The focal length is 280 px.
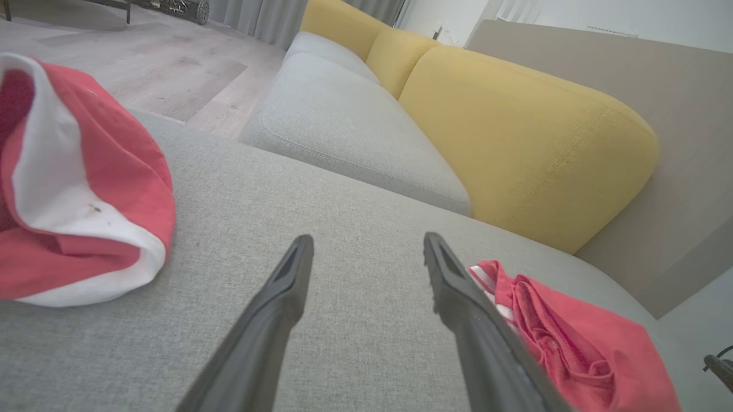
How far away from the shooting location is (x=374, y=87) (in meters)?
1.269

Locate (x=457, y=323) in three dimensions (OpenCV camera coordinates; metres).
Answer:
(0.025, 0.029, 0.077)

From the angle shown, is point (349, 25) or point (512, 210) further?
point (349, 25)

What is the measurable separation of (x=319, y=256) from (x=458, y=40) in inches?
77.76

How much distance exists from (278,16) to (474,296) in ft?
12.342

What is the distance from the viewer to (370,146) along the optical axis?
0.619 m

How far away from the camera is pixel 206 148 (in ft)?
1.055

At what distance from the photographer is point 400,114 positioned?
3.383 feet

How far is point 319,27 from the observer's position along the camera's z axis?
237.5cm

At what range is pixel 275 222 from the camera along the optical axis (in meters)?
0.256

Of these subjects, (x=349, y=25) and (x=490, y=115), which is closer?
(x=490, y=115)

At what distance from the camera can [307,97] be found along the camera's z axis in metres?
0.696

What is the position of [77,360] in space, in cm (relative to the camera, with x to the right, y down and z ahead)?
(-14.0, 6.9, 12.7)

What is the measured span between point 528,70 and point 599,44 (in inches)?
13.08

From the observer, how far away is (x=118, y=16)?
1714mm

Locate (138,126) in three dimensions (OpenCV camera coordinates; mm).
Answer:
(-167, -68, 198)

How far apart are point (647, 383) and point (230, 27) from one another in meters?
3.841

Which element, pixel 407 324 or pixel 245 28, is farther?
pixel 245 28

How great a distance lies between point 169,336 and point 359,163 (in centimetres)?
46.8

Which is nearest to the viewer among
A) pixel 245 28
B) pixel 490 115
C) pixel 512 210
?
pixel 512 210

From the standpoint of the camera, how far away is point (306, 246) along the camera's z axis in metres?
0.098

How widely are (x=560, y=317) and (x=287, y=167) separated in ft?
1.097

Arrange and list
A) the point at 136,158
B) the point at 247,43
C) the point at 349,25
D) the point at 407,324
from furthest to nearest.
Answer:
the point at 247,43, the point at 349,25, the point at 407,324, the point at 136,158
